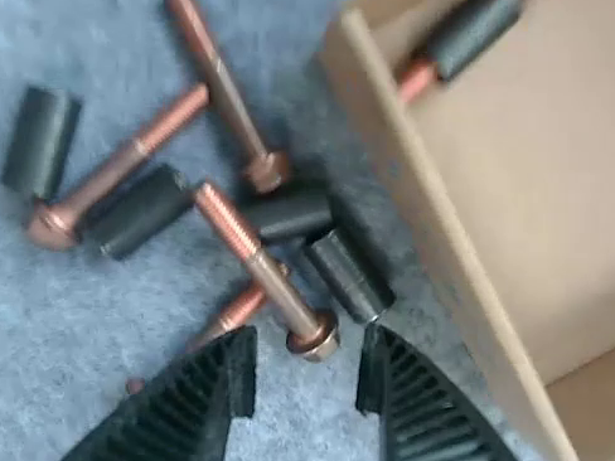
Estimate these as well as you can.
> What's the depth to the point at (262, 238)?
Approximately 189 mm.
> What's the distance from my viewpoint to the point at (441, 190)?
Approximately 150 mm.
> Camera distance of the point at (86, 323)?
Approximately 200 mm.
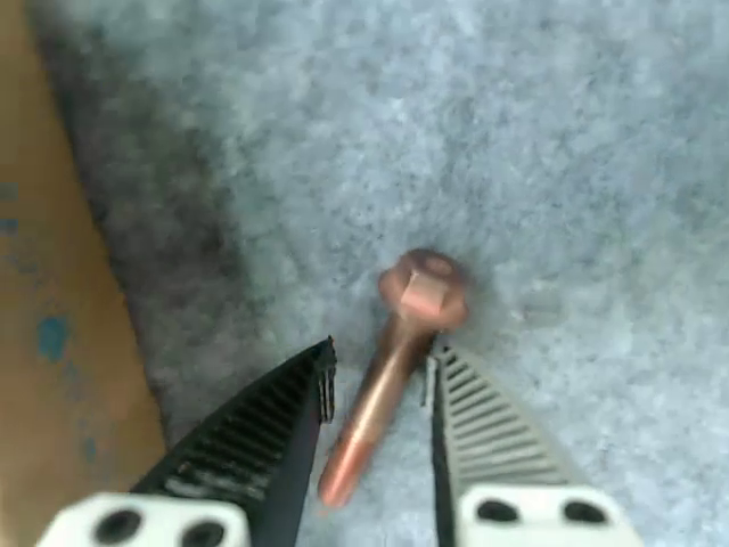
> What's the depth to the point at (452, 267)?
Approximately 110 mm.
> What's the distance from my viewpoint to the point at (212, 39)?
Approximately 97 mm.
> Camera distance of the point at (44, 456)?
Approximately 86 mm.
